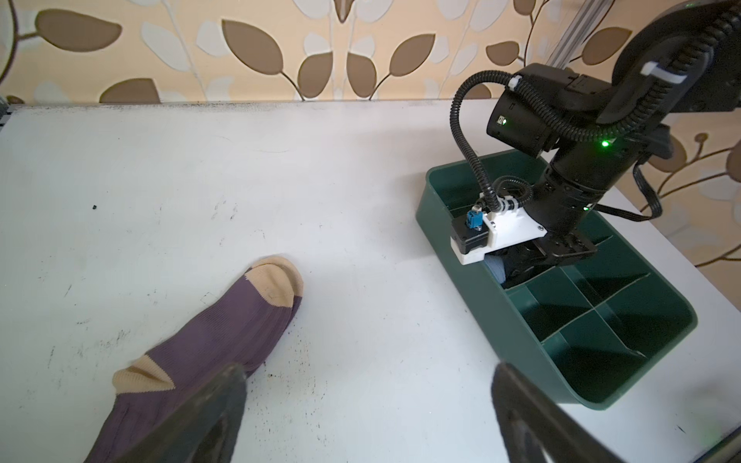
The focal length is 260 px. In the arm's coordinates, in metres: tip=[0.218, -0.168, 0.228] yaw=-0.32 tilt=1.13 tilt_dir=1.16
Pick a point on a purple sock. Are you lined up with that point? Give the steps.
Purple sock: at (224, 333)
Going straight down, the gripper lands at: (326, 420)
Offset right in the picture: about -0.118 m
Offset up in the picture: about 0.075 m
Picture right, in the arm's axes = (cos(yaw), sin(yaw)) = (cos(-0.32), sin(-0.32)) = (0.949, -0.315)
Picture up, in the arm's axes = (-sin(yaw), cos(yaw)) = (0.315, 0.949)
Move = offset right * picture right + offset up * picture up = -0.118 * (0.949, -0.315) + 0.075 * (0.315, 0.949) = (-0.088, 0.108) m
Goal = tip + move = (0.218, -0.168) + (-0.088, 0.108) = (0.130, -0.060) m
Length of the move = sqrt((-0.088)^2 + 0.108^2) = 0.139 m
Lined up (within 0.02 m)? 0.139 >= 0.02, so no
